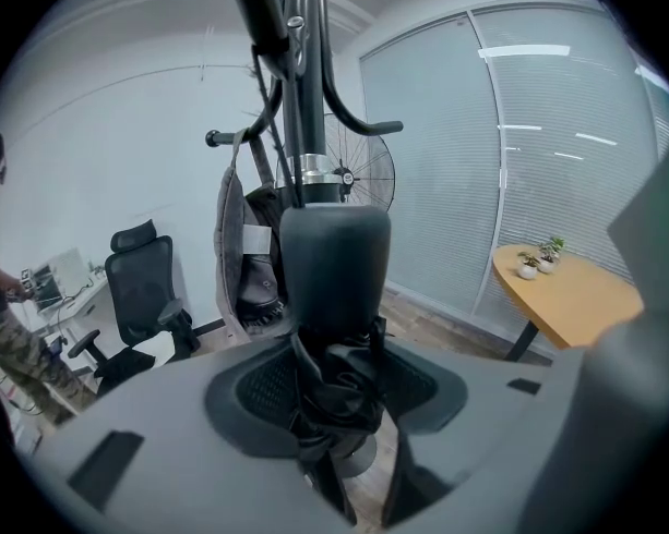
1. camera to the surface at (382, 116) distance pls
Round it.
I'd say 42 inches.
2. Does the photo show a grey bag?
Yes
3. The surface at (219, 275) is how far from the camera? Round it.
Estimated at 5 inches.
